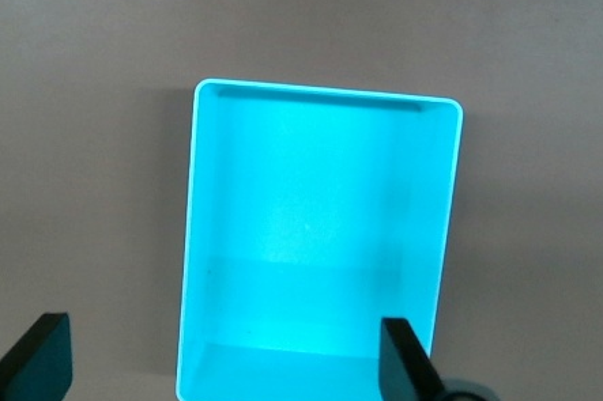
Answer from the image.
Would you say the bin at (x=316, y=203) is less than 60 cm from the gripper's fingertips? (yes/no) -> Yes
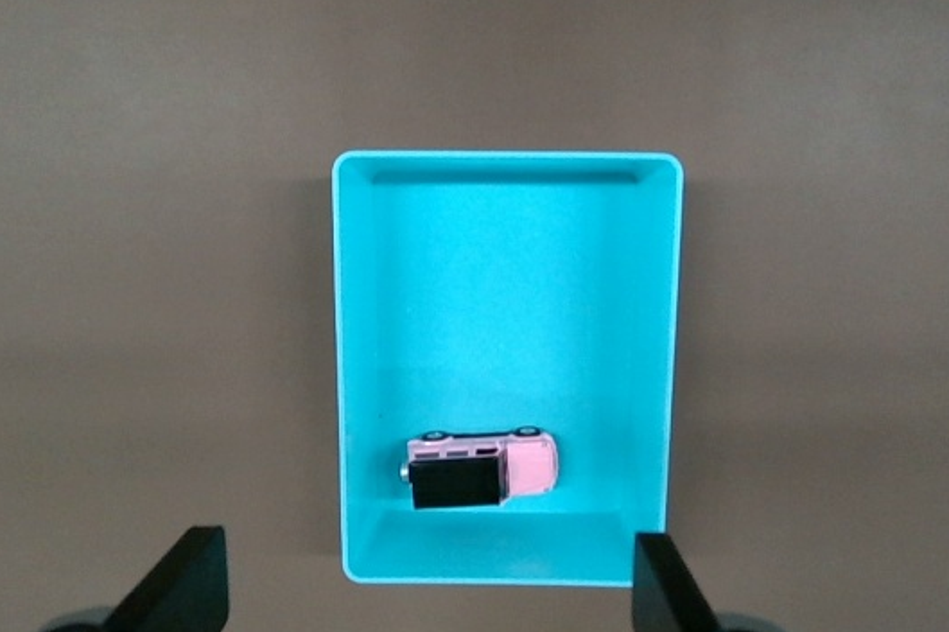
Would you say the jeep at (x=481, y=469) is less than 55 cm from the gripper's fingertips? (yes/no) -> Yes
